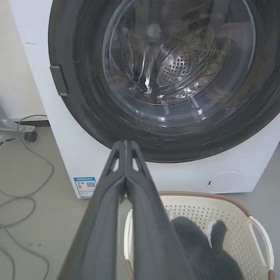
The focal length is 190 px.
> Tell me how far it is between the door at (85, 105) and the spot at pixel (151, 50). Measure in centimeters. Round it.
Approximately 19 cm.
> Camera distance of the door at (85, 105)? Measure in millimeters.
Roughly 405 mm.
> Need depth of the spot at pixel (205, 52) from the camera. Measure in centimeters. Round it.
The depth is 41 cm.
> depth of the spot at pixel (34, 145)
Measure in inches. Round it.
Close to 38 in.
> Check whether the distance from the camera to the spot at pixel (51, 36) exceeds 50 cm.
Nope.
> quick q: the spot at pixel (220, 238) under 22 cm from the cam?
Nope.
